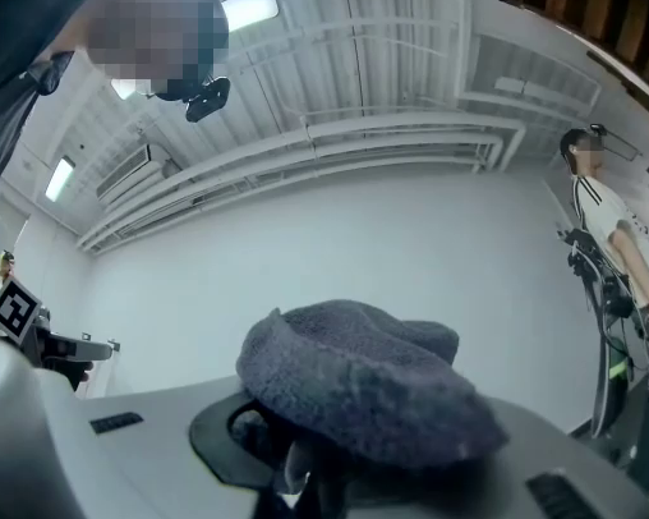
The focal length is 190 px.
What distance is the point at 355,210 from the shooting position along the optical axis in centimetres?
138.9

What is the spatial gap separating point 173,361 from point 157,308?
0.554 meters

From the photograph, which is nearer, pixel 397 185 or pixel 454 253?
pixel 454 253

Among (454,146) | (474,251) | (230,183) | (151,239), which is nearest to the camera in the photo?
(474,251)

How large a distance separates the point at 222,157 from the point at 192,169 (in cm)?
31.7

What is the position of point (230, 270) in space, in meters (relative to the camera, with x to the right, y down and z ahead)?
(-0.721, 0.079, 1.395)

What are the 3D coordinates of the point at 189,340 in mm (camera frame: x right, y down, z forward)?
(-1006, 592, 1197)

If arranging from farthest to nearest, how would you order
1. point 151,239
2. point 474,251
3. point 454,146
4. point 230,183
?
point 151,239
point 230,183
point 454,146
point 474,251

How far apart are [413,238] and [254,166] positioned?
4.172ft

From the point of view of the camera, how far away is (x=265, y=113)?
132.6 cm

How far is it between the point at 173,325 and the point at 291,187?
1.551 meters

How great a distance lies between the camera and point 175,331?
1.259 metres

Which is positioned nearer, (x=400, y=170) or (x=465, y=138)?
(x=465, y=138)

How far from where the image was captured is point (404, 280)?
1.074 metres

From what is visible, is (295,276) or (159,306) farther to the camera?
(159,306)

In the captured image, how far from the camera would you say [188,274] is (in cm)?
149.0

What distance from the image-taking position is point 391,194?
1387 millimetres

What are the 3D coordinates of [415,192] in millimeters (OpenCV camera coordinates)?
(692, -517, 1353)

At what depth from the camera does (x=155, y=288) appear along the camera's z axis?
153.0 cm

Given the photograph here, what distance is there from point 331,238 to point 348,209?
0.278 m

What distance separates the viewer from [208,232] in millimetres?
1665

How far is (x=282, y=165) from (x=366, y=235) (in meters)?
0.827

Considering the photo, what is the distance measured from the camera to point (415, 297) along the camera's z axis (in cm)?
101.3
